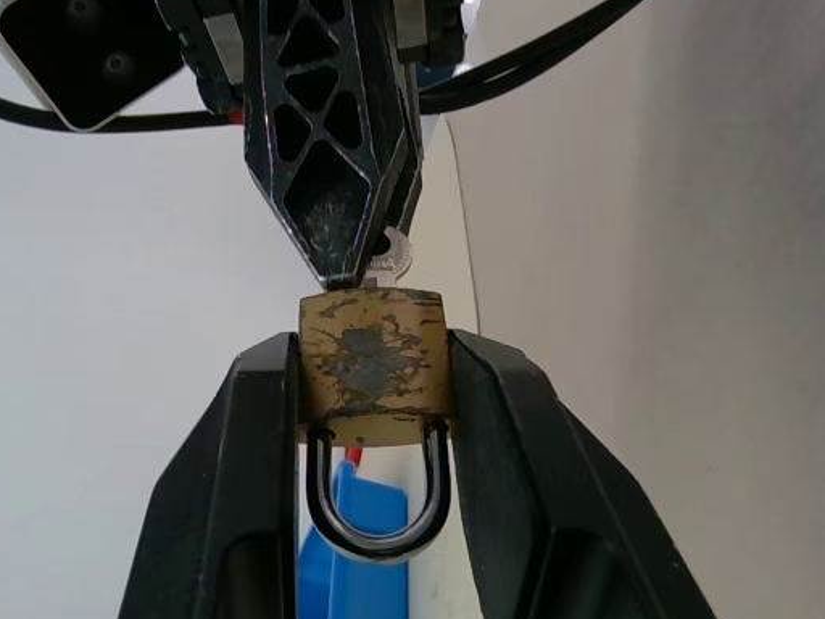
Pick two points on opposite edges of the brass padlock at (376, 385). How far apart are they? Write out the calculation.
Real size ≈ 2.4 cm
Edge pixels: (375, 288), (378, 445)
Size in pixels = √((378 - 375)² + (445 - 288)²) = 157 px
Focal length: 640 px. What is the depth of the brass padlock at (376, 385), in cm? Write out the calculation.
Depth = focal length × real size / size in pixels = 640 × 2.4 / 157 = 9.8 cm
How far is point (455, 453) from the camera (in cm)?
9.6
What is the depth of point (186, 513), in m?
0.064
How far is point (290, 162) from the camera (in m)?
0.106
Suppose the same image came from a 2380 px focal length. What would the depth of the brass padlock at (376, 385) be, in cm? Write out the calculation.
Depth = focal length × real size / size in pixels = 2380 × 2.4 / 157 = 36.4 cm
